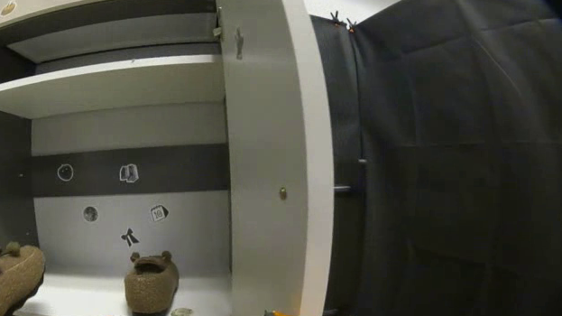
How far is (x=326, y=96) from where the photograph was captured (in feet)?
0.490

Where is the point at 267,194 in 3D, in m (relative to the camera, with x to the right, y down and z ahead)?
(-0.010, 0.031, 0.216)

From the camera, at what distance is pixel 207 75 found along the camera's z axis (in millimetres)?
469

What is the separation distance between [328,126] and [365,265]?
1154 mm

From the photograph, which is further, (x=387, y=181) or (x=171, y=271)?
(x=387, y=181)

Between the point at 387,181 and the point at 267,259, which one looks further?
the point at 387,181

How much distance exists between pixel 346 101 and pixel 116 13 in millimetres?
977

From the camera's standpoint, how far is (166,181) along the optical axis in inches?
25.14

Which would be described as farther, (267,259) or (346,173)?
(346,173)

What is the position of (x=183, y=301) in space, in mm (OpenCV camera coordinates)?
(-161, 293, 438)

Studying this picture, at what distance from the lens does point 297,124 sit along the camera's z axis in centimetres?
15.4

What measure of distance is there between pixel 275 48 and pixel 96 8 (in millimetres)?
416

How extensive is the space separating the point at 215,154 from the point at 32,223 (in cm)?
51.3

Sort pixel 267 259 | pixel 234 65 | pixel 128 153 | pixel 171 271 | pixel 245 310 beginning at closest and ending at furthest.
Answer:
pixel 267 259, pixel 245 310, pixel 234 65, pixel 171 271, pixel 128 153

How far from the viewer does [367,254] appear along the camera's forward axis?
1.121 meters

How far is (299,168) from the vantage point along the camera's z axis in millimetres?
155

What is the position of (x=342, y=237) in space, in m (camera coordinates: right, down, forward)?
(0.272, 0.357, 1.155)

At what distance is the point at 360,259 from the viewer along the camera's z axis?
3.787 feet

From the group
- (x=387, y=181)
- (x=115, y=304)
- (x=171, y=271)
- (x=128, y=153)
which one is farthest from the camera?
(x=387, y=181)

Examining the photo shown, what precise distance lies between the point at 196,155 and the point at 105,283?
395 mm

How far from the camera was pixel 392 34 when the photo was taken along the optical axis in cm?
101.3

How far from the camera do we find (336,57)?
122.1 centimetres

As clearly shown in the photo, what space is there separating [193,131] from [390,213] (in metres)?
0.803
